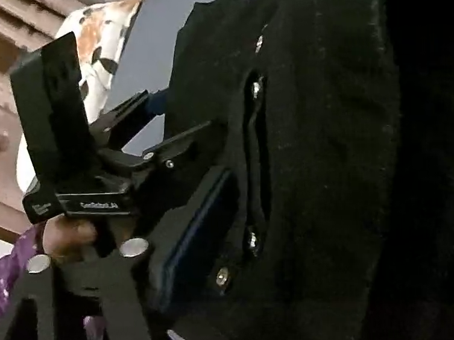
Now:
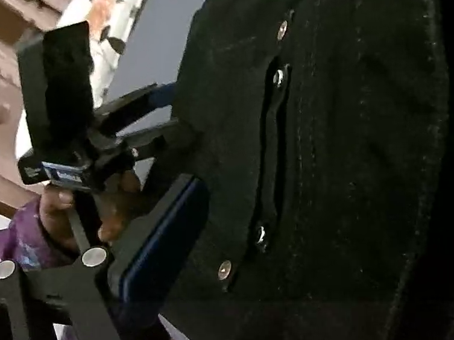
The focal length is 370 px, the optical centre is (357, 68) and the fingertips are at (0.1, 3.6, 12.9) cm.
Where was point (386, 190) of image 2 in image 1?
[351, 189]
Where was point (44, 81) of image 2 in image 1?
[47, 101]
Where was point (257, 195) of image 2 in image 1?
[247, 200]
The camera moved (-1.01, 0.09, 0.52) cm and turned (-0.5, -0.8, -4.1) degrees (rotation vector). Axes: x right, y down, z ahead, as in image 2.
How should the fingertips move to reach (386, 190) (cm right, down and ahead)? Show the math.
In image 1: (351, 189)
Lens distortion: small
Without the rotation = (351, 189) rotated by (0.5, 0.8, 4.1) degrees = (348, 185)
Disparity in x = 348 − 386 = -38 px
Pixels from centre = 348 − 357 = -9 px
Depth = (focal length × move right − pixels from centre × move ahead) / disparity = (370 × (-1.01) − (-9) × 0.52) / (-38) = (-373.7 − (-4.68)) / (-38) = -369.02 / (-38) = 9.7 cm
Right of the camera = (x − centre x) × depth / focal length = (386 − 357) × 9.7 / 370 = 0.8 cm
Down from the camera = (y − centre y) × depth / focal length = (190 − 68) × 9.7 / 370 = 3.2 cm
From the fingertips = (right, down, depth) − fingertips = (0.8, 3.2, 9.7) − (0.1, 3.6, 12.9) = (0.7, -0.4, -3.2) cm
Between the fingers? maybe
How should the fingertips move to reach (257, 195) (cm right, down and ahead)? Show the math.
In image 1: (247, 200)
Lens distortion: too large to triangulate
Depth ≈ 14.6 cm
Right of the camera ≈ -4.2 cm
Down from the camera ≈ 5.4 cm
From the fingertips = (right, down, depth) − fingertips = (-4.2, 5.4, 14.6) − (0.1, 3.6, 12.9) = (-4.3, 1.8, 1.7) cm
Between the fingers? no
